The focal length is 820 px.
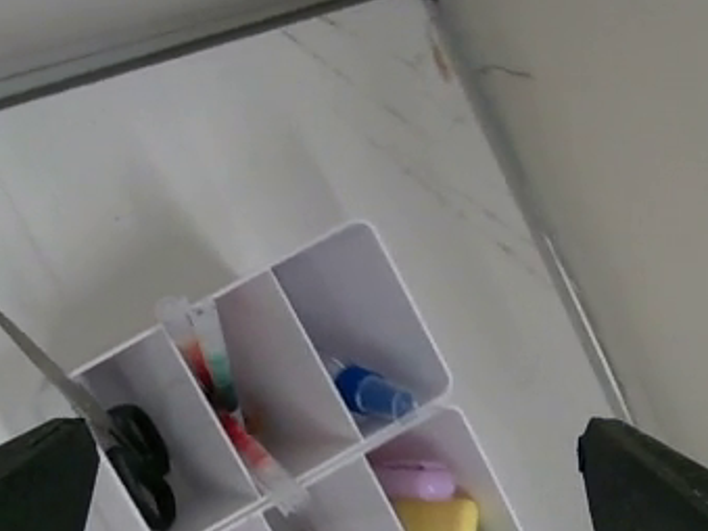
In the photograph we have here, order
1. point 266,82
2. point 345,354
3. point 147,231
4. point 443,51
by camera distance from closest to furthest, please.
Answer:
point 345,354
point 147,231
point 266,82
point 443,51

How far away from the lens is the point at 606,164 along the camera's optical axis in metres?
0.604

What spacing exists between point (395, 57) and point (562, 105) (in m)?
0.129

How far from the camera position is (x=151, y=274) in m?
0.466

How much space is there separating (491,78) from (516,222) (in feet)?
0.382

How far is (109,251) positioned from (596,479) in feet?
1.199

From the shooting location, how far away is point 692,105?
1.760ft

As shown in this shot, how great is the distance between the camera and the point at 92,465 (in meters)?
0.151

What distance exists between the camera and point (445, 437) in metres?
0.398

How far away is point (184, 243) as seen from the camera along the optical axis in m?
0.482

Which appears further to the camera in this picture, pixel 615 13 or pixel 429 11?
pixel 429 11

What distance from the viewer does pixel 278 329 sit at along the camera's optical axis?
1.278 feet

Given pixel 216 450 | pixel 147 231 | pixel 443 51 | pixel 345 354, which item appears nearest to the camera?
pixel 216 450

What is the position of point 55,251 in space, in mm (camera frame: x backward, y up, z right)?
(-441, 7, -159)

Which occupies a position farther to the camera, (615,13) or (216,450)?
(615,13)

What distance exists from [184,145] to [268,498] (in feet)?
0.744

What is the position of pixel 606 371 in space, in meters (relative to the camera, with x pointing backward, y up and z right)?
(-0.647, -0.085, 0.203)

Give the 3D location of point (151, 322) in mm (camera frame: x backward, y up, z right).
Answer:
(-459, -33, -113)

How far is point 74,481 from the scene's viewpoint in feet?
0.455

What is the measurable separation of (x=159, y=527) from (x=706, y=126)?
416mm

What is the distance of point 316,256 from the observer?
0.418m

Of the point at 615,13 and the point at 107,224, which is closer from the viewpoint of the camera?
the point at 107,224

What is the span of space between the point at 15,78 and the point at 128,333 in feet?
0.512
